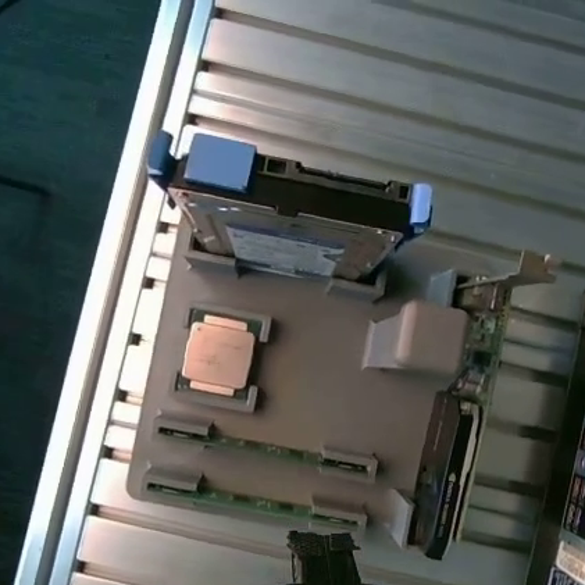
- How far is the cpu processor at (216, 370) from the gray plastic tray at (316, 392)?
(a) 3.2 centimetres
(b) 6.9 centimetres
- b
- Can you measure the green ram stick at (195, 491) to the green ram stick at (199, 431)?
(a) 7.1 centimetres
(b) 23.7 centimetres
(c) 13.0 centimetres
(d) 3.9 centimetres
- d
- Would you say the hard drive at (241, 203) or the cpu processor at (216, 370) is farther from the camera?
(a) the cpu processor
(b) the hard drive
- a
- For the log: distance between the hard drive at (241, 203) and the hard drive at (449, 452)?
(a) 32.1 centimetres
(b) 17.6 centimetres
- b
